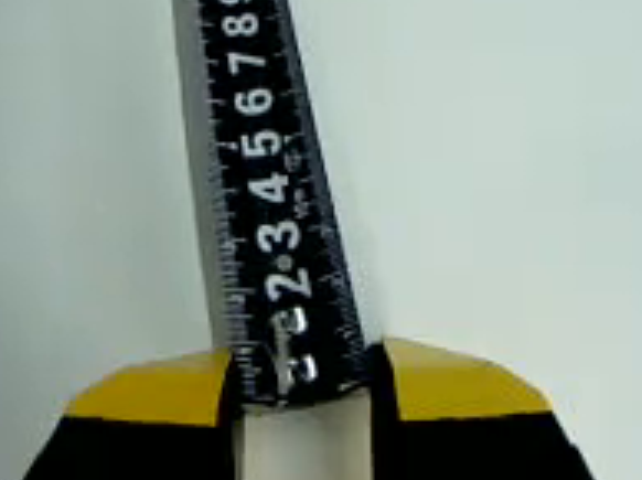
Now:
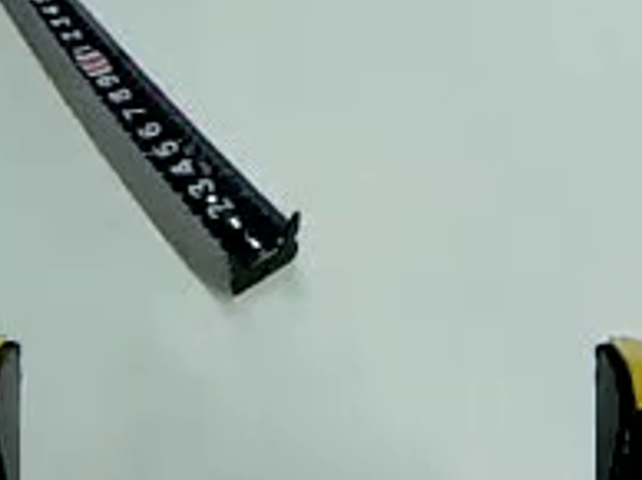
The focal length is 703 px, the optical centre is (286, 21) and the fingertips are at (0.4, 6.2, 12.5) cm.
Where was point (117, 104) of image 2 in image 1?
[228, 38]
